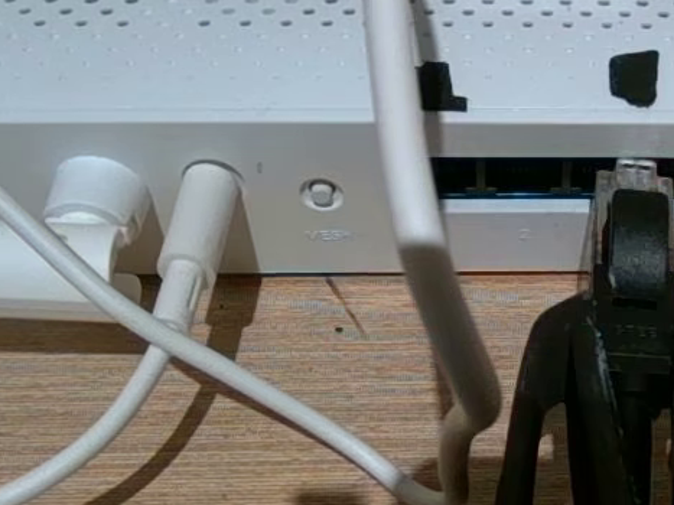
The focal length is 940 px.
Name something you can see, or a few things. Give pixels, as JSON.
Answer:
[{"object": "black ethernet cable", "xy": [629, 251]}, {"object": "thin white cord", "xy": [49, 246]}]

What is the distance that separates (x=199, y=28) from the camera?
0.160 meters

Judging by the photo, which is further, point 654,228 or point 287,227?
point 287,227

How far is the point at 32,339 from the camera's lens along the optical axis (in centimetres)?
16.8

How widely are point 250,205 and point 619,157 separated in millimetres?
58

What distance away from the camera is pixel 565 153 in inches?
5.61

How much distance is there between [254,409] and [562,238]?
5.7 cm

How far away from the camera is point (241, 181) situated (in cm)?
15.4

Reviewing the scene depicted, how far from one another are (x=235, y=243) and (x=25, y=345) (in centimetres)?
3.8

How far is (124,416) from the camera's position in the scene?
0.125 metres

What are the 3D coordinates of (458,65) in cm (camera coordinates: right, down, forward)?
(1.9, -2.8, 14.8)

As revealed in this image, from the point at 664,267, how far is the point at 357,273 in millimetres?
66

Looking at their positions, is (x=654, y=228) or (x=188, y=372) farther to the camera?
(x=188, y=372)

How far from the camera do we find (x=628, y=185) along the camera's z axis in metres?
0.122

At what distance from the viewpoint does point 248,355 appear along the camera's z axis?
0.525 ft

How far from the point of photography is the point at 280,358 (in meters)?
0.159

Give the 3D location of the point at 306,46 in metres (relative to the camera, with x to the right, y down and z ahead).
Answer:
(-0.003, -0.031, 0.153)
